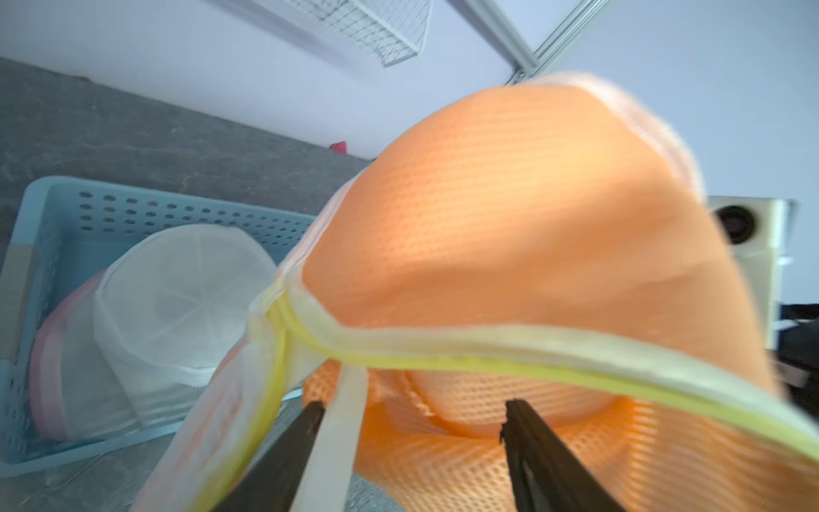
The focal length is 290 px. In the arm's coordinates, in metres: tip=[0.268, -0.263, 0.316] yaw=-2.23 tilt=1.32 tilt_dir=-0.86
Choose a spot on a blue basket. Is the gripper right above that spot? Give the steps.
Blue basket: pixel (81, 219)
Spot straight below the gripper: (206, 506)
Offset right in the image: about -0.202 m
Offset up in the image: about 0.182 m
Image right, in the arm's axes = (cos(yaw), sin(yaw)) = (cos(-2.23), sin(-2.23)) = (-0.612, -0.790)
Image up, in the arm's axes = (-sin(yaw), cos(yaw)) = (0.790, -0.612)
Move = offset right * image right + offset up * image up = -0.202 * (-0.612, -0.790) + 0.182 * (0.790, -0.612) = (0.267, 0.048) m
New position = tip + move = (0.268, -0.263) + (0.267, 0.048) = (0.535, -0.215) m
Length of the move = sqrt(0.267^2 + 0.048^2) = 0.271 m
Lined up (within 0.02 m)? 0.271 >= 0.02, so no
